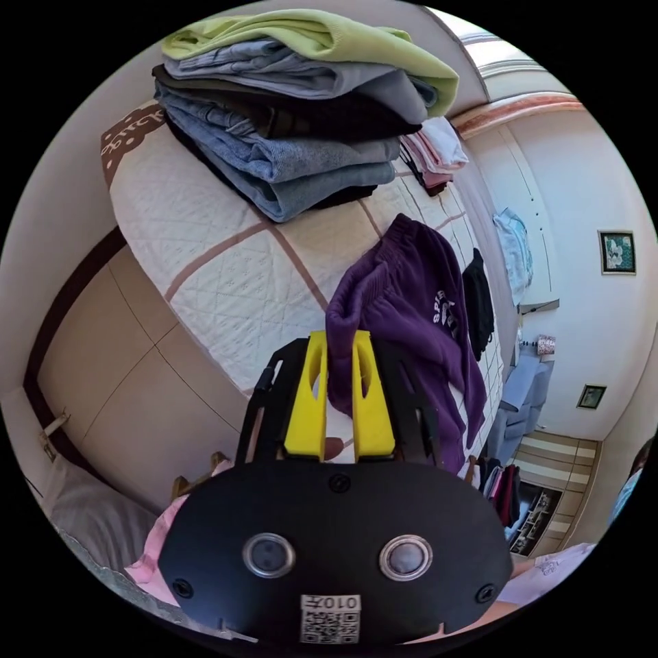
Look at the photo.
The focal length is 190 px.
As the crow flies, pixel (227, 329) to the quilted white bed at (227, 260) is 3 in.
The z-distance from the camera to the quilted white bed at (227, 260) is 7 in.
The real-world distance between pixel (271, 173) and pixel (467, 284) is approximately 24 in.
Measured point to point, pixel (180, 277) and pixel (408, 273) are 13 in apart.
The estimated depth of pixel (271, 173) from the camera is 4 in.
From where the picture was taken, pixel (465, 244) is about 22 in away.
